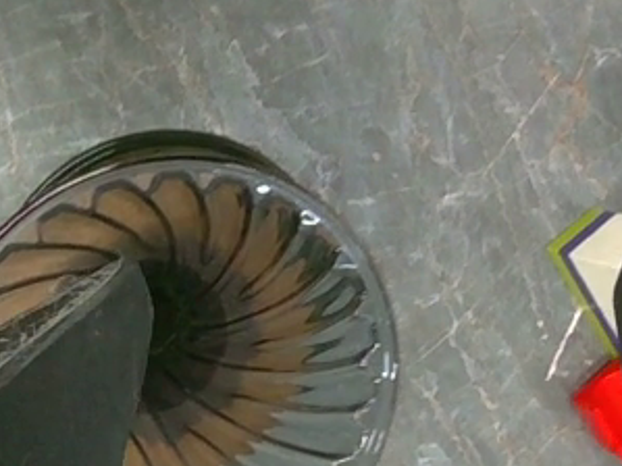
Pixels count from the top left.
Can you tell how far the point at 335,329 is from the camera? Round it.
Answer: approximately 24 centimetres
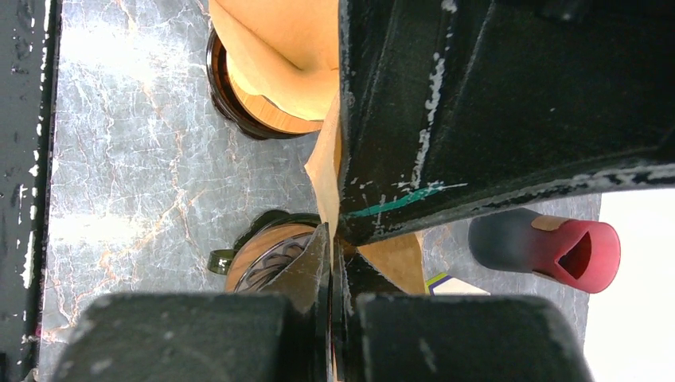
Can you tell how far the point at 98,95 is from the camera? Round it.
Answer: approximately 29 centimetres
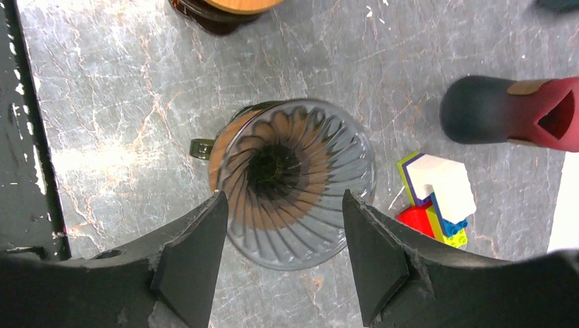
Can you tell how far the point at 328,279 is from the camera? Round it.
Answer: approximately 39 centimetres
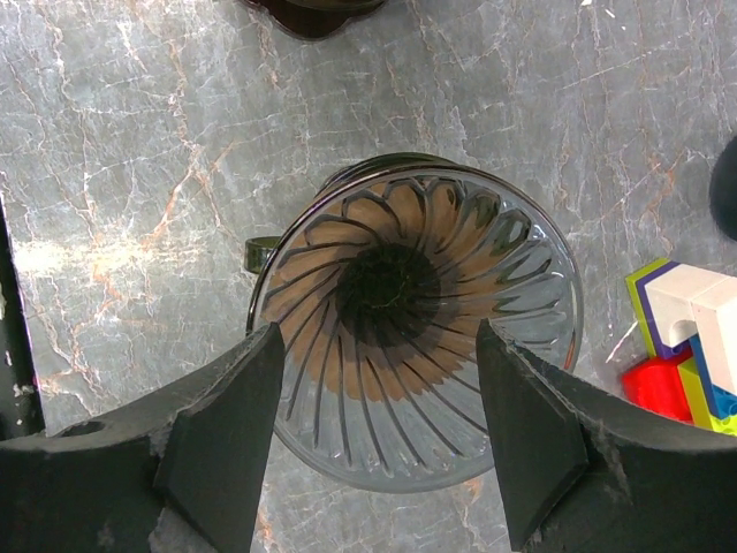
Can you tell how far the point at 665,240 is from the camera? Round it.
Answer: approximately 34 centimetres
